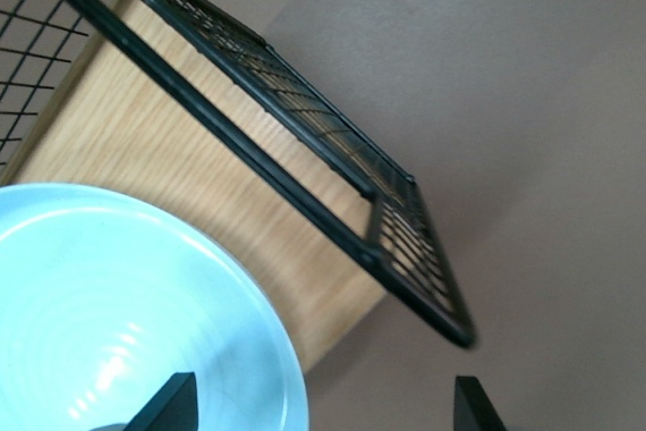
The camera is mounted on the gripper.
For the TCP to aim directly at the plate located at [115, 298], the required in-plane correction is 0.093 meters to the left and 0.027 meters up.
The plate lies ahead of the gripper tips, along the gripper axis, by 0.025 meters.
